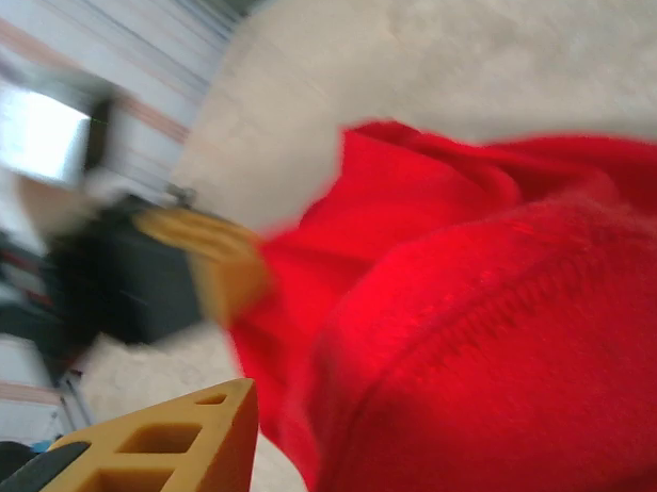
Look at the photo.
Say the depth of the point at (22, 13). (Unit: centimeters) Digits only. 64.1
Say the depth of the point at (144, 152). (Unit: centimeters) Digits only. 77.2
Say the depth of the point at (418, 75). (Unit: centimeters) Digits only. 35.6
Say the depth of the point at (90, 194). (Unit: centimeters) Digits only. 19.3
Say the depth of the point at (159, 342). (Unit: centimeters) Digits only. 19.7
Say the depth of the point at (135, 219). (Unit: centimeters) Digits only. 19.8
